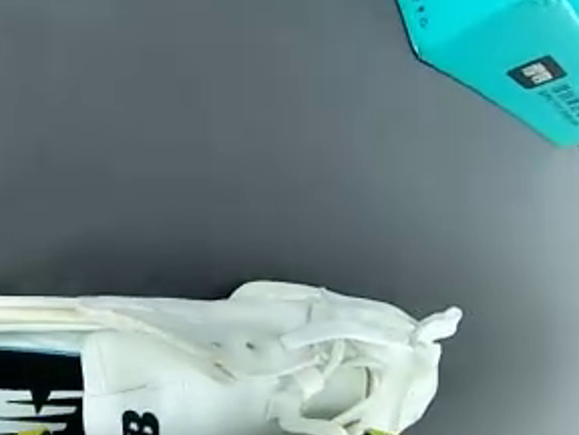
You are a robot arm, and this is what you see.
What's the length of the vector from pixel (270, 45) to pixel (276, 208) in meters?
0.114

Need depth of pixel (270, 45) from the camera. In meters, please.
0.269

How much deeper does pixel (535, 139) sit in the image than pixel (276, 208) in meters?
0.273

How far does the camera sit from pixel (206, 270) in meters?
0.212

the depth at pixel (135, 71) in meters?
0.212

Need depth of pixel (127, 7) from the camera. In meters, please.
0.217

